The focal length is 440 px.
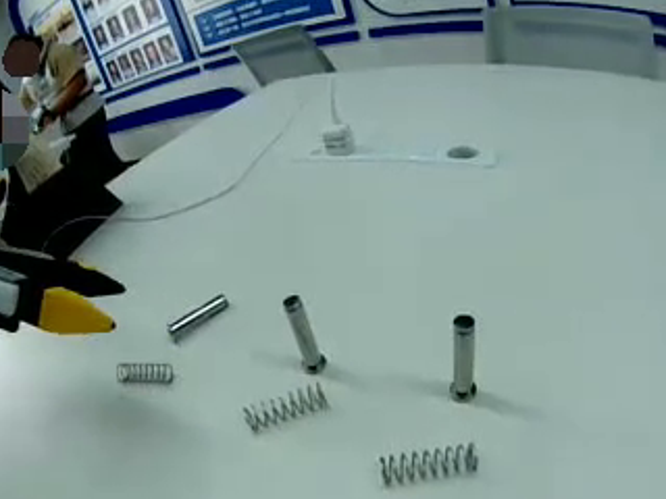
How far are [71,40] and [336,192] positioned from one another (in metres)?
3.988

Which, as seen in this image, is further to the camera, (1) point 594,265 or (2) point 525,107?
(2) point 525,107

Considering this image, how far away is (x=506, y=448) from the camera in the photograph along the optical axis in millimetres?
209

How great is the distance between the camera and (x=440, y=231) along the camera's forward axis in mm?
396

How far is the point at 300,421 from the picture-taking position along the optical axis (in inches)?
10.03

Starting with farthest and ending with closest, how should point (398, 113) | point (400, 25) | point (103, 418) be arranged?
point (400, 25), point (398, 113), point (103, 418)

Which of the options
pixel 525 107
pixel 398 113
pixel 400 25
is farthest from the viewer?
pixel 400 25

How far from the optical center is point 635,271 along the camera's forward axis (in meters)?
0.298

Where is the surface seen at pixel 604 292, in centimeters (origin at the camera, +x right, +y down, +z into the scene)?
(20.7, 2.4, 28.8)

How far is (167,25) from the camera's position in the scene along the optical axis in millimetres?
2654

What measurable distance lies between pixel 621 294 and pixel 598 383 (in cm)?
9.2

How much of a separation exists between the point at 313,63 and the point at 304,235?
1525mm

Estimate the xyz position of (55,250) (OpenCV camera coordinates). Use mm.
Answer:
(-409, -11, 559)

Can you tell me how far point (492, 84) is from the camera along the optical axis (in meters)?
0.796

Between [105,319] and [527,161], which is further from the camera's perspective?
[527,161]

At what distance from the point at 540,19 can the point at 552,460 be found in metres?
1.009

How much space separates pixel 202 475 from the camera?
233 mm

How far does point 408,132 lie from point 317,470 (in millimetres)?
523

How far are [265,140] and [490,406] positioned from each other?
62.5cm

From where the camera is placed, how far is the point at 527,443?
208 millimetres

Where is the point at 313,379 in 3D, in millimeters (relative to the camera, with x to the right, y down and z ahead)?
(-13, 86, 282)

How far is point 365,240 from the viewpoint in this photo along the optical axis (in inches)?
16.17

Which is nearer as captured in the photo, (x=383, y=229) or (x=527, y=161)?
(x=383, y=229)
